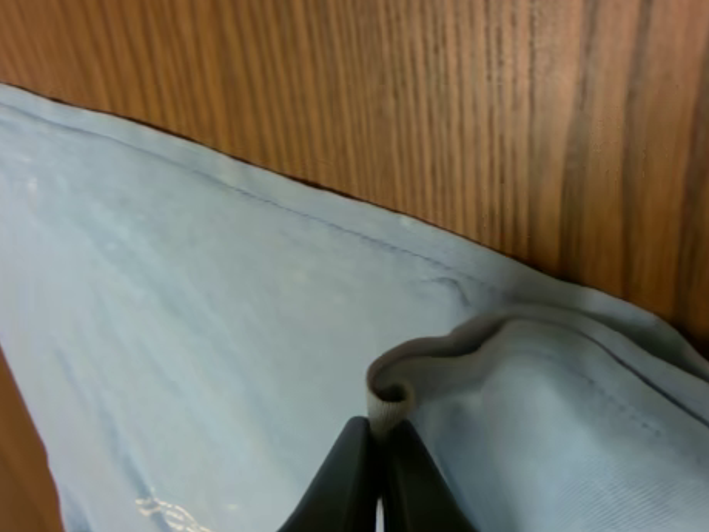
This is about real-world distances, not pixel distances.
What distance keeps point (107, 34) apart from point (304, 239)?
97 millimetres

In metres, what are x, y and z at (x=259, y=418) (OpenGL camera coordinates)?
(-0.040, -0.066, -0.218)

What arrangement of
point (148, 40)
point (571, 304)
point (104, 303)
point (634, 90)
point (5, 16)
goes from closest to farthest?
1. point (634, 90)
2. point (571, 304)
3. point (148, 40)
4. point (5, 16)
5. point (104, 303)

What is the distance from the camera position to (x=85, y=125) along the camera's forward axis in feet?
0.649

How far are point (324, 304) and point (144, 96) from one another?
3.72 inches

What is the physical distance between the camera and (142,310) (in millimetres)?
233

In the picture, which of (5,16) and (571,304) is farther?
(5,16)

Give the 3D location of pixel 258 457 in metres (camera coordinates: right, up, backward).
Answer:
(-0.044, -0.088, -0.232)

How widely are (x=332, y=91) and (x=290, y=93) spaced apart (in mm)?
14

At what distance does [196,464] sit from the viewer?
0.272 metres

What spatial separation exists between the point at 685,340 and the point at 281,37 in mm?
123

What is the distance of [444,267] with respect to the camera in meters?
0.134

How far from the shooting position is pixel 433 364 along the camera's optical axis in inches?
4.76

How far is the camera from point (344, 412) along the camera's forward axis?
0.184 meters

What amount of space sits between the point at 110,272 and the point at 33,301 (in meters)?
0.104

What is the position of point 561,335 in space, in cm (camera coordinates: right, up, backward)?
(5.0, -1.7, -11.7)

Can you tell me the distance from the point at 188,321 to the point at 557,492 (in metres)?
0.155

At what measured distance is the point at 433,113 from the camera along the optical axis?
0.118 meters

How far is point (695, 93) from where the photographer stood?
88 mm

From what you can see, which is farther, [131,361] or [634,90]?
[131,361]

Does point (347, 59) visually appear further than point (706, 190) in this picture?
Yes

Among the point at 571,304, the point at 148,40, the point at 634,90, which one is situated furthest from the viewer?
the point at 148,40

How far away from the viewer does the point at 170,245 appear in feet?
0.657
